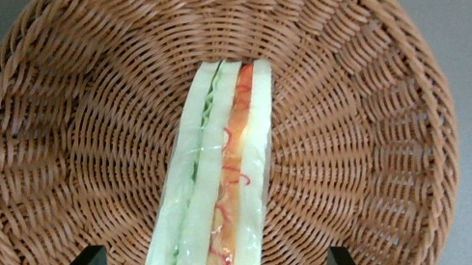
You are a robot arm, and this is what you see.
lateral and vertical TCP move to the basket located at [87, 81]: 9.7 cm left / 7.1 cm up
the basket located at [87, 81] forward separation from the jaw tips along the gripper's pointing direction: 10.6 cm
